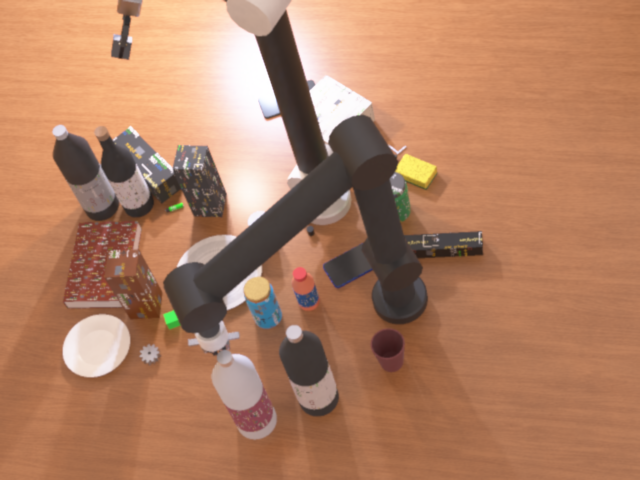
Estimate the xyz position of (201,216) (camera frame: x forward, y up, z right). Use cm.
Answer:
(281.2, 5.7, -28.6)

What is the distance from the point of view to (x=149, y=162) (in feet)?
9.320

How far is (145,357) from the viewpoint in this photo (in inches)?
102.90

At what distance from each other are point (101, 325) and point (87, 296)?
0.077 metres

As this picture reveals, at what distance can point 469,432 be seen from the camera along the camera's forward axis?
242.2 centimetres

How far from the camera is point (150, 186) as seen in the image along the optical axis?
2.820 meters

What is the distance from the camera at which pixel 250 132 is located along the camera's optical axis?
115.21 inches

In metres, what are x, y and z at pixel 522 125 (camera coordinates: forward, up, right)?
(2.808, 0.275, 0.487)

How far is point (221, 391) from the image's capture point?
2.298 metres

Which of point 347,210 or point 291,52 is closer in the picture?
point 291,52

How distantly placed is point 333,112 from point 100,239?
0.637 m

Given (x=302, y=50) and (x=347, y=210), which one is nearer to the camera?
(x=347, y=210)

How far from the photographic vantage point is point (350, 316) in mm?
2609

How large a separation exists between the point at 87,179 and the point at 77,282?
0.242 metres

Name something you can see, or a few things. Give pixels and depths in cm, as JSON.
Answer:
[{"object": "cup", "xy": [388, 349], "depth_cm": 253.6}]

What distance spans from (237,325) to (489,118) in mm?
796

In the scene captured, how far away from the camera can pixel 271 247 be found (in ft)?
7.111

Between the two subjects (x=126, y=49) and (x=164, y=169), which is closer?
(x=126, y=49)
